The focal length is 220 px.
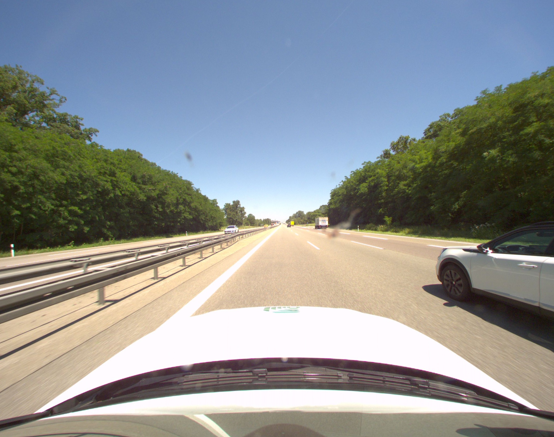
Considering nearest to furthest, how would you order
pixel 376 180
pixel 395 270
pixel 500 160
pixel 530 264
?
pixel 530 264 < pixel 395 270 < pixel 500 160 < pixel 376 180

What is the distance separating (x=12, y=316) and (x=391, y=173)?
4620cm

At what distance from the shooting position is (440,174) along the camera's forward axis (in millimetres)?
27712

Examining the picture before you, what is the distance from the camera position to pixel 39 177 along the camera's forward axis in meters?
28.8

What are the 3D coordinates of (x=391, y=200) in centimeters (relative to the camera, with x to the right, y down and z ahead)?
(2373, -361, 4620)

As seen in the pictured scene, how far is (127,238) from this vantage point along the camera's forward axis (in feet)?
142

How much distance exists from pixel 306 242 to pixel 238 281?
12.3m

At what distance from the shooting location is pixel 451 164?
2620 centimetres

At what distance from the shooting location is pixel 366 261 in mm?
8948

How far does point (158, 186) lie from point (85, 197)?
16.3 metres

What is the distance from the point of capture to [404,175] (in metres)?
40.2

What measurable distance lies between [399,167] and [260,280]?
39.5m

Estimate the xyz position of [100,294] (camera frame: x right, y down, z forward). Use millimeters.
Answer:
(-3965, 1702, 5023)

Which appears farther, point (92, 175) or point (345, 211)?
point (345, 211)

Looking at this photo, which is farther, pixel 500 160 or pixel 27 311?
pixel 500 160

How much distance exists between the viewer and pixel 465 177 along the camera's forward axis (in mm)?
23307

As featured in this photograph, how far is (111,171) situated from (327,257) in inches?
1487

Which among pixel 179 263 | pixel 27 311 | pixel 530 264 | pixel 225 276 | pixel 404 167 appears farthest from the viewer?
pixel 404 167

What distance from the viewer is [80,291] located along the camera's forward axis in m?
3.58

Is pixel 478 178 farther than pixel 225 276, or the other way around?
pixel 478 178

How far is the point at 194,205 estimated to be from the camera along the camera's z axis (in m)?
61.3

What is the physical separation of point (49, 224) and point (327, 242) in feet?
106

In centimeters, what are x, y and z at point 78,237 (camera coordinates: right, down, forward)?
(-3024, 286, 3424)
